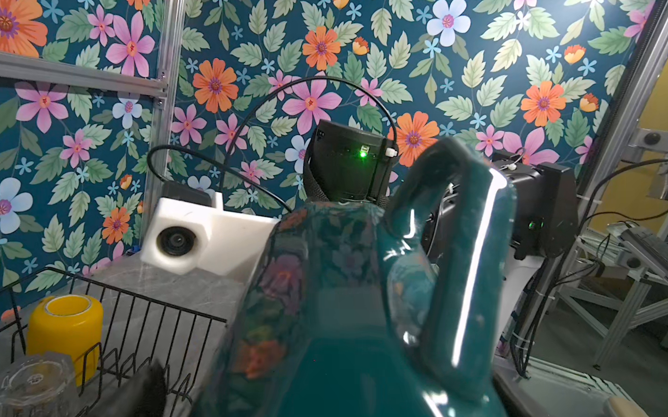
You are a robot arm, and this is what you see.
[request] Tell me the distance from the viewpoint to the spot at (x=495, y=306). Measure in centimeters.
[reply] about 6.6 centimeters
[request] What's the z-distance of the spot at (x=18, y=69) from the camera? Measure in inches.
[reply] about 17.0 inches
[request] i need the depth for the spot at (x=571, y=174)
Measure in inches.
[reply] about 14.7 inches
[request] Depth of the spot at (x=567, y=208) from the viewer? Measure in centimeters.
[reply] about 39.0 centimeters
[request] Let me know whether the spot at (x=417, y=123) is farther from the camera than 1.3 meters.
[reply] nope
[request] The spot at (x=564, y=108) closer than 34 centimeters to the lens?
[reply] nope
